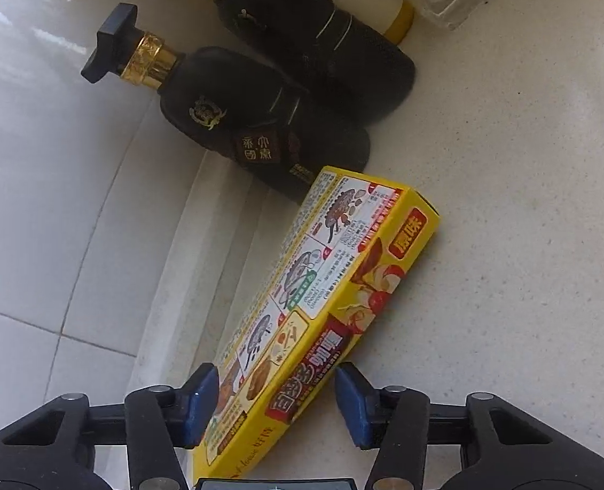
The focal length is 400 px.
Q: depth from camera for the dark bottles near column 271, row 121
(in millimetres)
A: Approximately 180 mm.
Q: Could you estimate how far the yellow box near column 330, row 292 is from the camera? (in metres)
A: Approximately 0.150 m.
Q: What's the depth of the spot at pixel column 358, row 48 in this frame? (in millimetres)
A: Approximately 189 mm.
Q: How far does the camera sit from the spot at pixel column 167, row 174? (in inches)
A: Approximately 8.5 in.
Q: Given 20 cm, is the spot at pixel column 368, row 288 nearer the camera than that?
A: Yes.
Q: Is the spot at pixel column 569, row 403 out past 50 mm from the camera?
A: Yes.
